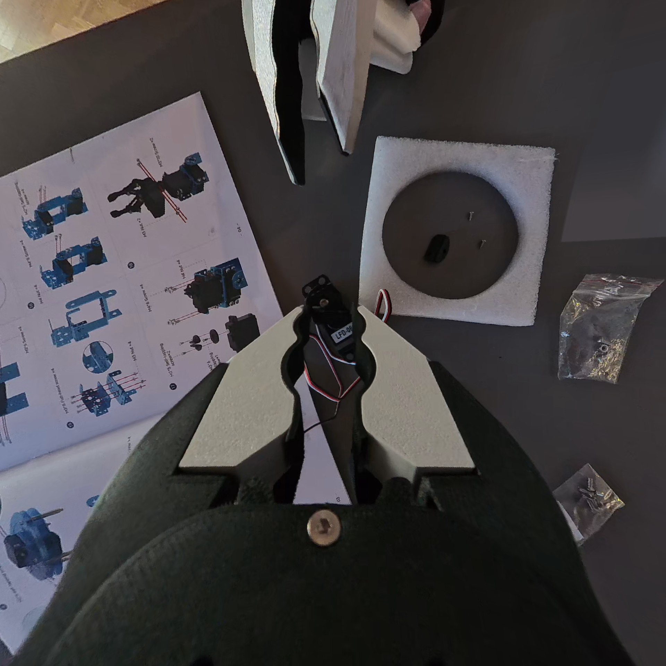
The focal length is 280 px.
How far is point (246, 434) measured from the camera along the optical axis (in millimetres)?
71

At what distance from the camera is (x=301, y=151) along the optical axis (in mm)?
150

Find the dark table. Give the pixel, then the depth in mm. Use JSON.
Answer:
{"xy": [513, 375], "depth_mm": 199}

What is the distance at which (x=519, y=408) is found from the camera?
0.199 m

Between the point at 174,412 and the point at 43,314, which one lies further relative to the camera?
the point at 43,314

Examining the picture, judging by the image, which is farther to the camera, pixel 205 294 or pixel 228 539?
pixel 205 294

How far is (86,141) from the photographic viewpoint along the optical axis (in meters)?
0.210

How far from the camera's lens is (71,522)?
200 mm

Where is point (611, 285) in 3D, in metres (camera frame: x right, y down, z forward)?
(0.182, -0.031, 0.183)

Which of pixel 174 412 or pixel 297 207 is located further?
pixel 297 207

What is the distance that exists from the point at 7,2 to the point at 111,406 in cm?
234.8

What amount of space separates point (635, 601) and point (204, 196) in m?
0.425

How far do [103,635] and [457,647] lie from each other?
0.049m

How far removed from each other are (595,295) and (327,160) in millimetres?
206

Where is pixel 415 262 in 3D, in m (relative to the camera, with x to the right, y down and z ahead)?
(0.059, -0.050, 0.201)

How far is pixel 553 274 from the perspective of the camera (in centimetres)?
19.6

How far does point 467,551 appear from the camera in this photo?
4.7 cm

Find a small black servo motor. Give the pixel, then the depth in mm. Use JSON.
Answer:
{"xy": [326, 306], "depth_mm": 159}

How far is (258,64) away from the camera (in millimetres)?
149
